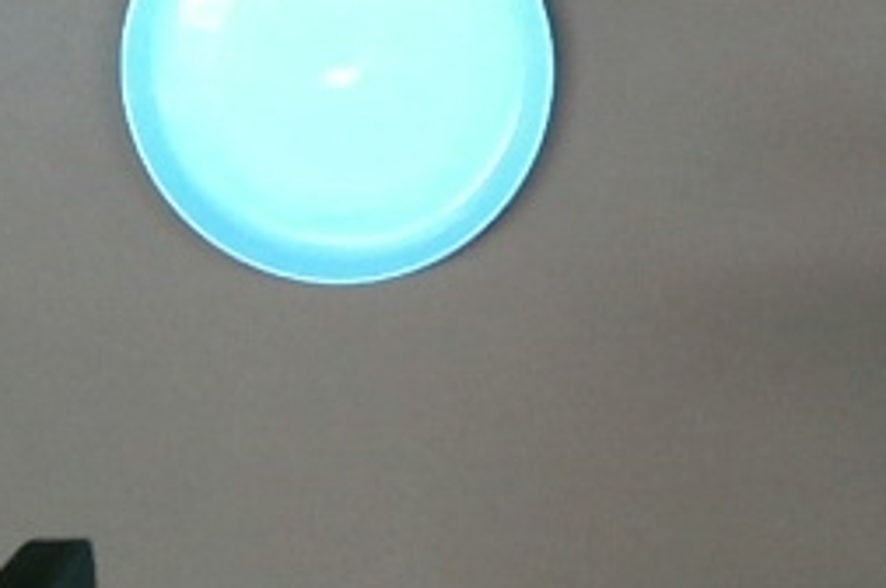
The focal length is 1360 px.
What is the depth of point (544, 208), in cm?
60.6
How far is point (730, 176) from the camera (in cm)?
60.6
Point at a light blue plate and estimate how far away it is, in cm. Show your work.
Pixel: (341, 68)
Edge pixels: (120, 66), (555, 66)
Size in the image = 555 - 120 = 435 px
Actual size ≈ 18.7 cm
Distance from the camera = focal length · actual size / size in the image = 1360 · 18.7 / 435 = 58.5 cm
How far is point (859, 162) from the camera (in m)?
0.606
